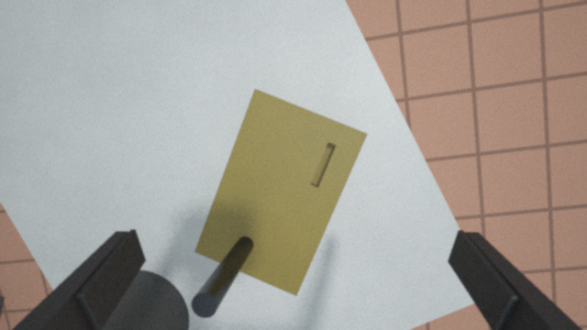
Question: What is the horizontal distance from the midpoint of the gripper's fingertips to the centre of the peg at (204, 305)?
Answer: approx. 57 mm

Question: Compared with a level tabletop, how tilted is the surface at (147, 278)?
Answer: approx. 84 deg

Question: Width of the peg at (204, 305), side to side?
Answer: approx. 12 mm

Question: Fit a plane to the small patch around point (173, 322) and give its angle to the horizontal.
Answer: approx. 85 deg

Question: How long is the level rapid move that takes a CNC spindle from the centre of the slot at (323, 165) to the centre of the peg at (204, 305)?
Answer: approx. 76 mm

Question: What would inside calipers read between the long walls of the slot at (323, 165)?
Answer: approx. 6 mm

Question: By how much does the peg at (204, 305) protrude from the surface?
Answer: approx. 68 mm

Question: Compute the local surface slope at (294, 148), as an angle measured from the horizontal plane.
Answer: approx. 0 deg

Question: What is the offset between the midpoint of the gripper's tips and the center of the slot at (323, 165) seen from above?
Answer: approx. 20 mm

